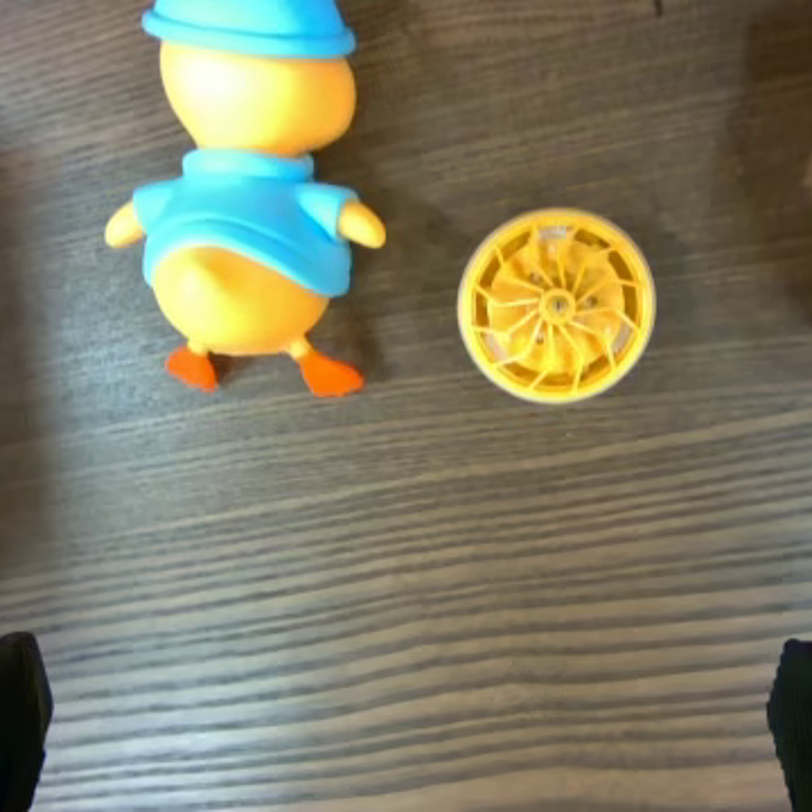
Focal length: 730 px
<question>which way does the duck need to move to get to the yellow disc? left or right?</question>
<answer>right</answer>
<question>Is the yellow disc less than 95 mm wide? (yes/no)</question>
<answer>yes</answer>
